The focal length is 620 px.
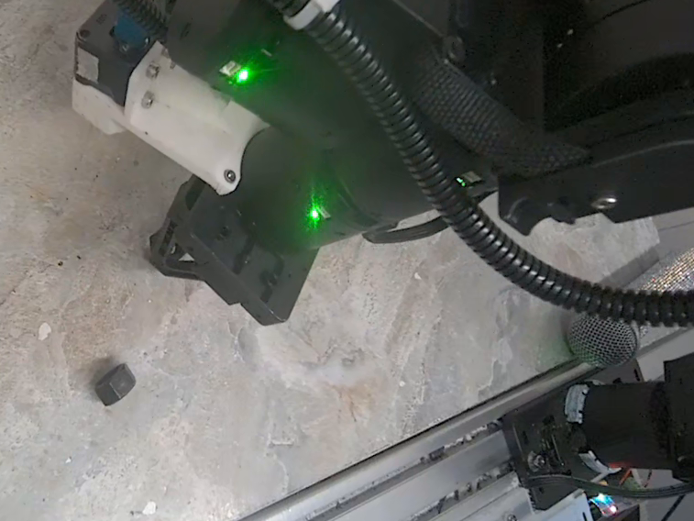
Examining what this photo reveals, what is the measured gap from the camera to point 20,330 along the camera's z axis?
29.7 centimetres

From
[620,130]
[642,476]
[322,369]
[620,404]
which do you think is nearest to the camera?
[620,130]

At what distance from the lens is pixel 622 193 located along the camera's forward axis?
0.213 meters

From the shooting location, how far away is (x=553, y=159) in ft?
0.668

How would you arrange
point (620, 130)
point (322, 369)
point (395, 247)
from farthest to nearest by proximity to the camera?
1. point (395, 247)
2. point (322, 369)
3. point (620, 130)

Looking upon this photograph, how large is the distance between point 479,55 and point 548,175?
0.129 feet

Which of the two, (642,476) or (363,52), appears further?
(642,476)

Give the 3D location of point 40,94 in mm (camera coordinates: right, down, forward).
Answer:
(-181, -93, 331)

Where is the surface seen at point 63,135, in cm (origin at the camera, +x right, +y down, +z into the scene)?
(-16.8, -7.0, 33.6)

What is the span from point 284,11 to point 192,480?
0.270 metres

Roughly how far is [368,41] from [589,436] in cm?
48.3

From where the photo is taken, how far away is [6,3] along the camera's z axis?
32.6 cm

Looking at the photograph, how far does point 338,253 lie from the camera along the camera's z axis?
471mm

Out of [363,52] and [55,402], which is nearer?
[363,52]

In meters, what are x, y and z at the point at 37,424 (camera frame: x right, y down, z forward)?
(-0.161, 0.082, 0.294)

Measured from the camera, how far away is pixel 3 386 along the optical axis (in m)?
0.286

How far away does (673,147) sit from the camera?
0.627 ft

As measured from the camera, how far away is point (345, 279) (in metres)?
0.469

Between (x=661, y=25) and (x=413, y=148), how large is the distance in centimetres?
6.4

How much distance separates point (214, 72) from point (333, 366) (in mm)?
278

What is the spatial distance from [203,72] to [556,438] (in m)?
0.468

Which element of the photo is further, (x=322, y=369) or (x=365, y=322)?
(x=365, y=322)

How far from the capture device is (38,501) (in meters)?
0.289
